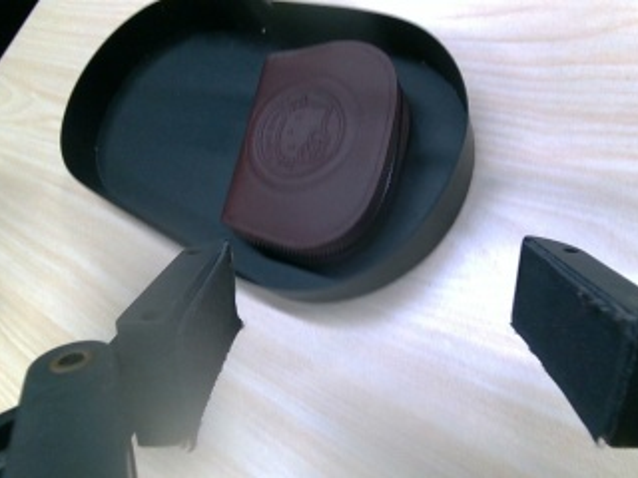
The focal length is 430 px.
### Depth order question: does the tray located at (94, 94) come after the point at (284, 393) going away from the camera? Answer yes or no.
yes

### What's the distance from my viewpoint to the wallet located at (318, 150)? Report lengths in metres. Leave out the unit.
0.208

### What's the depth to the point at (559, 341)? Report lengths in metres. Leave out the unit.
0.083

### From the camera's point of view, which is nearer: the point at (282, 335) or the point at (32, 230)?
point at (282, 335)

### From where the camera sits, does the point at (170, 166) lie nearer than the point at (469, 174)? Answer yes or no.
no

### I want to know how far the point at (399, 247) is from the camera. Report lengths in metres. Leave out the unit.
0.176

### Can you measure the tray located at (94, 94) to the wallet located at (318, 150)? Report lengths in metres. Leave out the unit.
0.227

